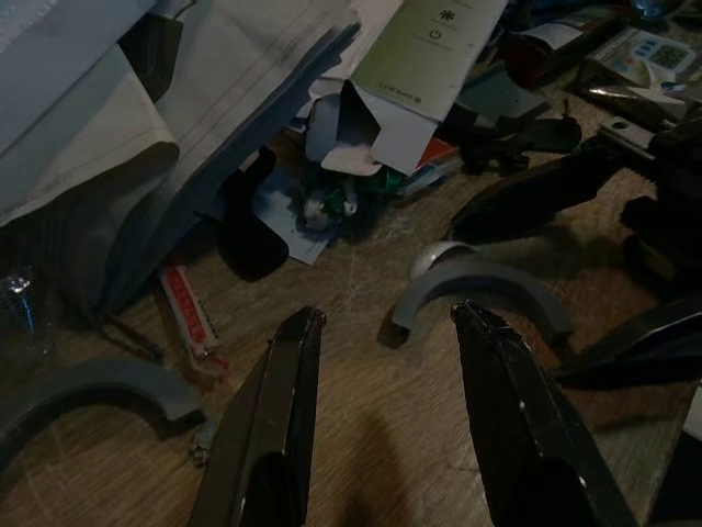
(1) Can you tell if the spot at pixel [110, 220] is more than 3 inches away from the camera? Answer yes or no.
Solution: Yes.
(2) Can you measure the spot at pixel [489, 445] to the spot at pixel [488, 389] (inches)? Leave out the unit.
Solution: 0.4
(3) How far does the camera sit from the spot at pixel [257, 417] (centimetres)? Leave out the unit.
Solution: 7.1
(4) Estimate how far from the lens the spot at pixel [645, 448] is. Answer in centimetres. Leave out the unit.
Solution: 14.9
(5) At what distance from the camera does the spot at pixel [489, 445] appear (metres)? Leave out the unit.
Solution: 0.083
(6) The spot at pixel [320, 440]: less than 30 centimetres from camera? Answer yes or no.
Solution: Yes.
